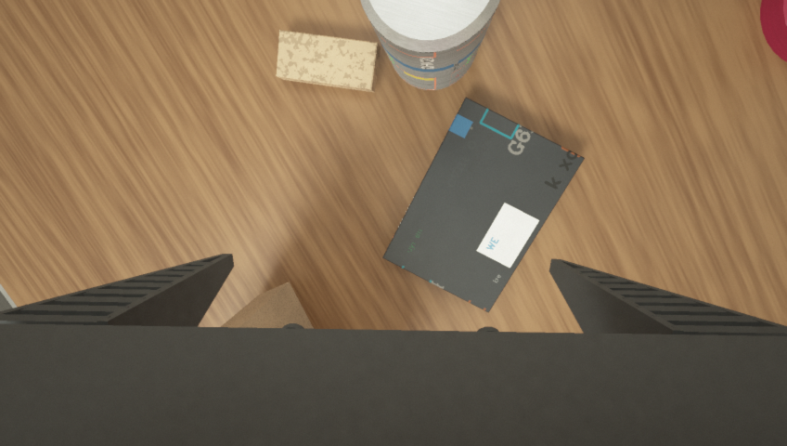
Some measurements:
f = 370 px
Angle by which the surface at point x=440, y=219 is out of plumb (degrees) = 90
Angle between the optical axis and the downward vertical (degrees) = 13
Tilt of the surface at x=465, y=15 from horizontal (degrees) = 0
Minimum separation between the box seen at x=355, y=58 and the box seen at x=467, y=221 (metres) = 0.064
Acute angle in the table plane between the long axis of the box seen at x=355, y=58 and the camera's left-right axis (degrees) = 8
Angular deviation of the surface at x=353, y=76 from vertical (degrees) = 90
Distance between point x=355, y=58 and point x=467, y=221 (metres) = 0.146
